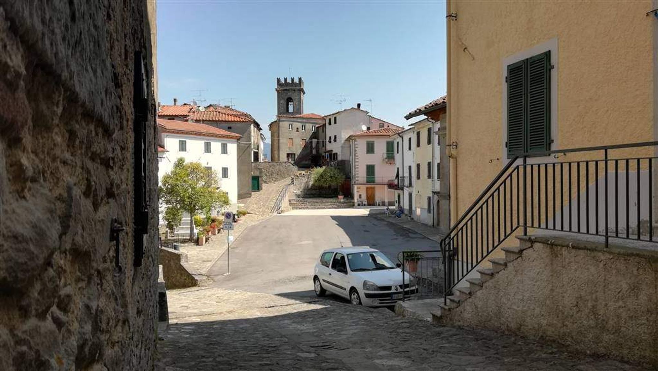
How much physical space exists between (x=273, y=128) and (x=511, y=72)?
7226 centimetres

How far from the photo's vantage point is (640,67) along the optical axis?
21.0 ft

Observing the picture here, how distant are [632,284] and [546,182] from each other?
159cm

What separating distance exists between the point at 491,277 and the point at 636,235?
1.90 m

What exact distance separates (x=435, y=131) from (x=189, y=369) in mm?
31214

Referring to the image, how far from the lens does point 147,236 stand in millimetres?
4602

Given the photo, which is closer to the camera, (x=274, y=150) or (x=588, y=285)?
(x=588, y=285)

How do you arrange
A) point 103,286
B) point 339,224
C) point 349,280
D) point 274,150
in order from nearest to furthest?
1. point 103,286
2. point 349,280
3. point 339,224
4. point 274,150

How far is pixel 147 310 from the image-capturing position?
466cm

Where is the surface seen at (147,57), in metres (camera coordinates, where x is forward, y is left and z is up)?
(5.14, 1.84, 1.30)

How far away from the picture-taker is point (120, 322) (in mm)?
2441

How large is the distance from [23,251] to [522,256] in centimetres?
610

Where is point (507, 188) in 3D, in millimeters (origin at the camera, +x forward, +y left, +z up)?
(8750, -3068, -50)

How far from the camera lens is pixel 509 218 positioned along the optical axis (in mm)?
8727

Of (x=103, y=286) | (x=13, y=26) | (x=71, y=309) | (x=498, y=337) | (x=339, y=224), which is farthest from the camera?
(x=339, y=224)

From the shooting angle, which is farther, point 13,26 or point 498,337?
point 498,337

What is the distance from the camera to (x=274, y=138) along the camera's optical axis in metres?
78.4

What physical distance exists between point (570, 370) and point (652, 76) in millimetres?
3768

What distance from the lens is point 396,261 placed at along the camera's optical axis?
21.8m

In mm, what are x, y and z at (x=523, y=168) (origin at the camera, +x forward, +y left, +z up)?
(7297, -2790, 249)

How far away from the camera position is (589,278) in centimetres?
530

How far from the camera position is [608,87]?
689 cm

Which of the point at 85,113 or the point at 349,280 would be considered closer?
the point at 85,113
